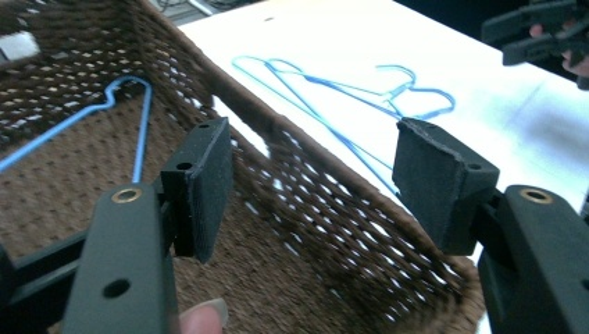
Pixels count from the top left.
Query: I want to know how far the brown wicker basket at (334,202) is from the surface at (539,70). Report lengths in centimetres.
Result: About 53.5 centimetres apart.
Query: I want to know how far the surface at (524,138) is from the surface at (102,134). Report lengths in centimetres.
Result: About 50.9 centimetres apart.
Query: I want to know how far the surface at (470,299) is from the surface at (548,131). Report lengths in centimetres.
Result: About 40.1 centimetres apart.
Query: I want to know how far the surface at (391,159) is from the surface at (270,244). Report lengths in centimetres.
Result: About 17.3 centimetres apart.
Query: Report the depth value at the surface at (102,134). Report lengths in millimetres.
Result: 311 millimetres, roughly.
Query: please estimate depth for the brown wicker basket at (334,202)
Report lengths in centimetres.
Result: Somewhere near 19.1 centimetres.
